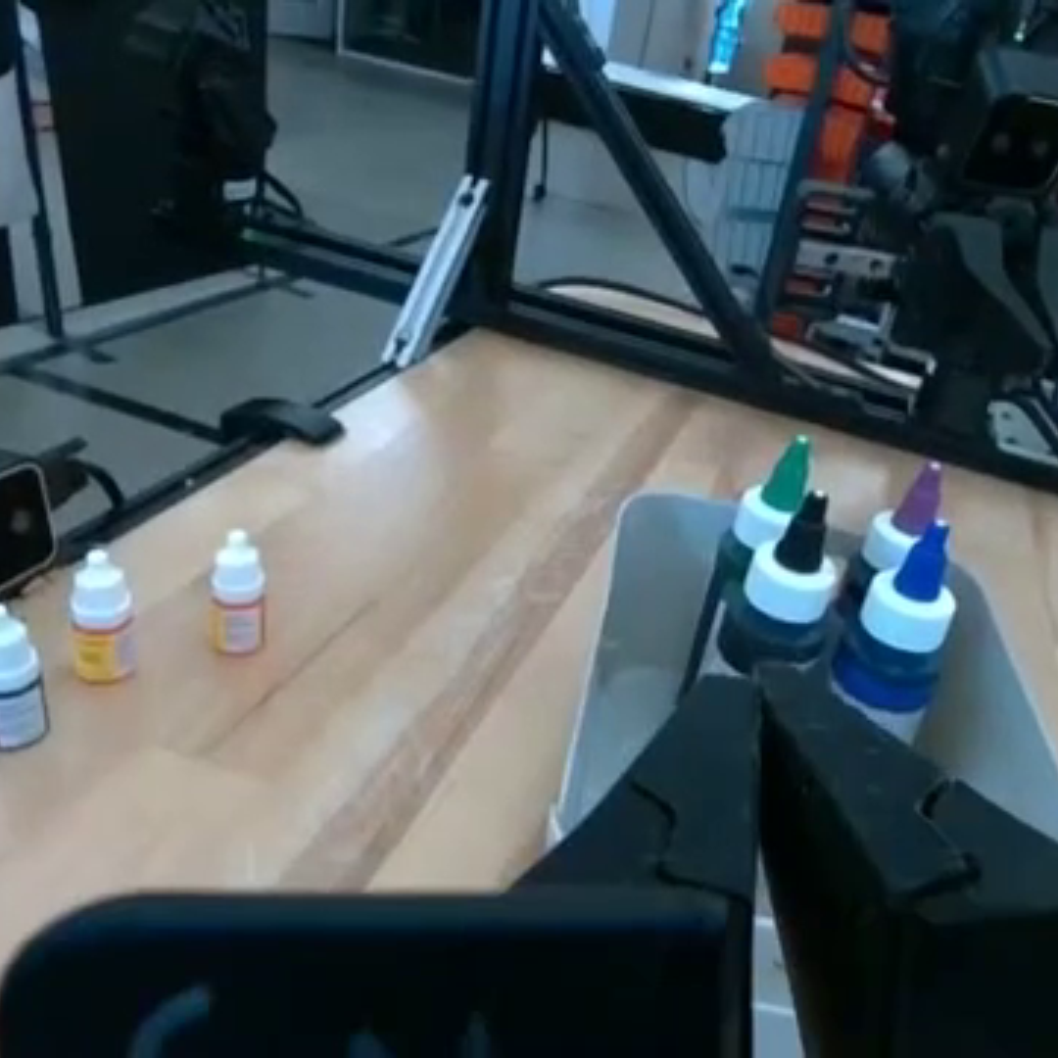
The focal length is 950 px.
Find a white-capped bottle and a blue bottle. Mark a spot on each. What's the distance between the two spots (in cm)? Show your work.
White-capped bottle: pixel (104, 598), depth ≈ 31.6 cm
Blue bottle: pixel (886, 662), depth ≈ 29.7 cm
Offset across the image ≈ 25.7 cm
Depth offset = 31.6 - 29.7 = 1.9 cm
Total distance = √(offset across the image² + depth offset²) = √(25.7² + 1.9²) = 25.8 cm
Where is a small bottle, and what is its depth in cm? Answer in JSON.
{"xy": [4, 662], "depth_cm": 28.4}
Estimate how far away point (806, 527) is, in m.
0.292
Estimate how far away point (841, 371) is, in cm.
76.9
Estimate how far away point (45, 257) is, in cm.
234.9
